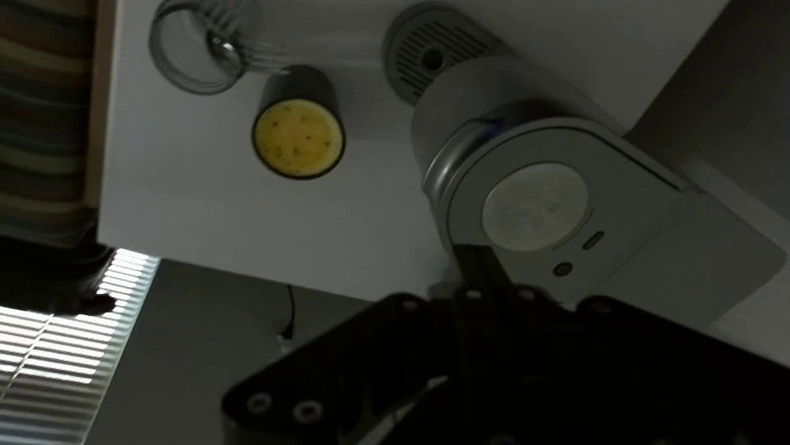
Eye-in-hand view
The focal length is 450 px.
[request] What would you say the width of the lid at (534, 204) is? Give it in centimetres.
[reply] 6 centimetres, roughly.
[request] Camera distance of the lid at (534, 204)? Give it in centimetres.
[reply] That's 26 centimetres.
